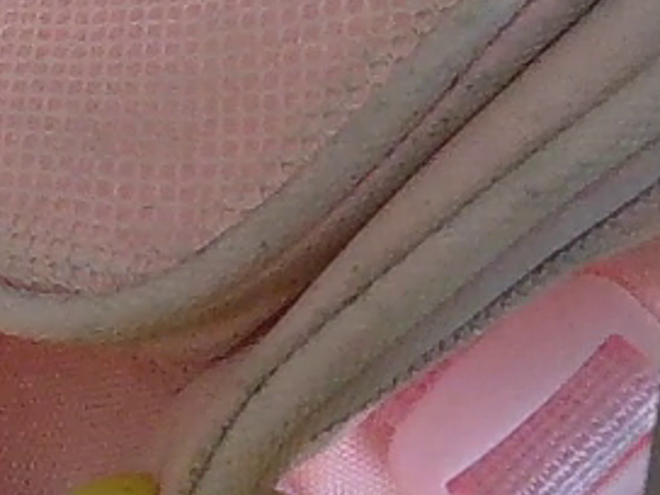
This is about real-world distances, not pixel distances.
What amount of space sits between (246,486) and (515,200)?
0.031 meters

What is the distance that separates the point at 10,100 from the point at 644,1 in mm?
59

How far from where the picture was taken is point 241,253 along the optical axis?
0.085 meters

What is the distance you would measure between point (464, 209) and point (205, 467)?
30 millimetres

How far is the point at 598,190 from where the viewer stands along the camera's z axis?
0.083 m

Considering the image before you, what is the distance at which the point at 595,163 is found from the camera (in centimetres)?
8.0

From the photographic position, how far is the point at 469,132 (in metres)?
0.083

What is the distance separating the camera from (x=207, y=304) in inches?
3.41

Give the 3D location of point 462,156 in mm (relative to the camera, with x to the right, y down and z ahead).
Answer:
(11, -8, 82)

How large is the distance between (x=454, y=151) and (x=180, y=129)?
0.085 ft

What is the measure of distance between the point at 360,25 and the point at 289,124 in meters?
0.011

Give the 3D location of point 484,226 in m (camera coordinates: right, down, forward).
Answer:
(0.012, -0.002, 0.080)

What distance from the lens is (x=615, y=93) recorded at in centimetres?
8.1

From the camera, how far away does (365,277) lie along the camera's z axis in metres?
0.082

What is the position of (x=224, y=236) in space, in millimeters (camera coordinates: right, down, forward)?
(-10, -1, 86)

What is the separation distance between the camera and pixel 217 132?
90 millimetres

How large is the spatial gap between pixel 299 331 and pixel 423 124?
0.068 feet

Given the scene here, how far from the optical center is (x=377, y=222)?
8.3cm
